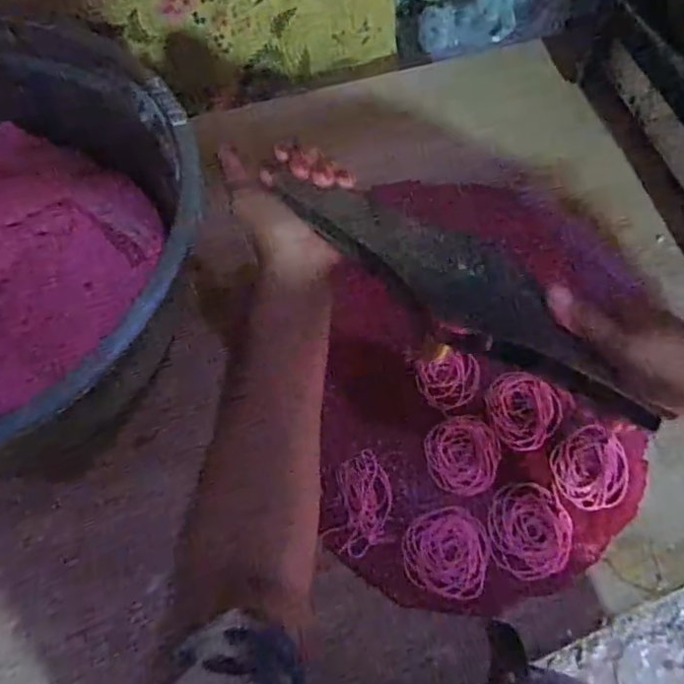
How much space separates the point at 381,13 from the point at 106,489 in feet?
2.128

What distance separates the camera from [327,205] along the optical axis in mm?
411

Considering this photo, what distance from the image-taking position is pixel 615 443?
0.551 meters

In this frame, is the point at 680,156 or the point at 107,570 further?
the point at 680,156

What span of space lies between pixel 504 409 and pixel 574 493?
0.312 ft

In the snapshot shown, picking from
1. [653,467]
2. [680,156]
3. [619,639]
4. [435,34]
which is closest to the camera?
[653,467]

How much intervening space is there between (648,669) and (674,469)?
1.075m

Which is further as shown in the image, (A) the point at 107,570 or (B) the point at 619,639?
(B) the point at 619,639

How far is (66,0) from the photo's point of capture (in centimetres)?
58.4

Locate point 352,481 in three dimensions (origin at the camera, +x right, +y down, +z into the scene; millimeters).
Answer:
(10, 122, 528)

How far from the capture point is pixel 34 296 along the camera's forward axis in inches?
19.75

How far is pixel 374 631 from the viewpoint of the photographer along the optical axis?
48.5 centimetres

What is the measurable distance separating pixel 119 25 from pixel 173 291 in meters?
0.317

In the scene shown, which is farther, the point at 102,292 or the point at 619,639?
the point at 619,639

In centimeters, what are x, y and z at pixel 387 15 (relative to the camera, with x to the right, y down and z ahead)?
(6.1, -43.2, 74.8)

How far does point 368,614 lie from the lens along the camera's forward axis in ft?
1.608

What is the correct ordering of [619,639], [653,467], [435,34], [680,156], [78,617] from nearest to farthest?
[78,617], [653,467], [680,156], [435,34], [619,639]

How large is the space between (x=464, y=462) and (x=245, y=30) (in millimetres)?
558

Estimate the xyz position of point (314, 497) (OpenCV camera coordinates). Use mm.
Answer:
(-19, 109, 426)

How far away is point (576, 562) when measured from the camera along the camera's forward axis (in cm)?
51.6

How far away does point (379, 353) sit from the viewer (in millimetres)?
573

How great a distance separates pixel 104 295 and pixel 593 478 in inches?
18.61

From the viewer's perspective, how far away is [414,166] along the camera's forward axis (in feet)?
2.286
